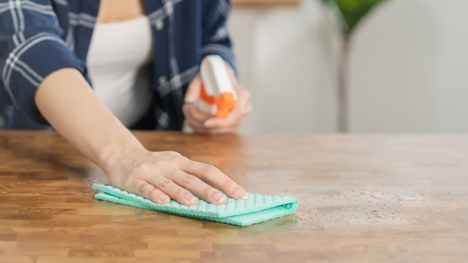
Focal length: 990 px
- Compared with the spray bottle, is the folded microfiber cloth seen at column 209, row 211 closer to the camera?
= Yes.
- Which sits closer to the camera, the spot at pixel column 35, row 15 or the spot at pixel column 147, row 82, in this frame?
= spot at pixel column 35, row 15
- What is the direct line distance between the folded microfiber cloth seen at column 209, row 211 and the spray bottle seen at column 215, row 89? Answer in m.
= 0.43
- In terms of distance from the camera, does the spot at pixel column 63, row 224 exceed the spot at pixel column 346, row 175?
= No.
- Estimate the distance that separates the spot at pixel column 63, row 224 and the spot at pixel column 147, row 82. Answer in m.
= 0.75
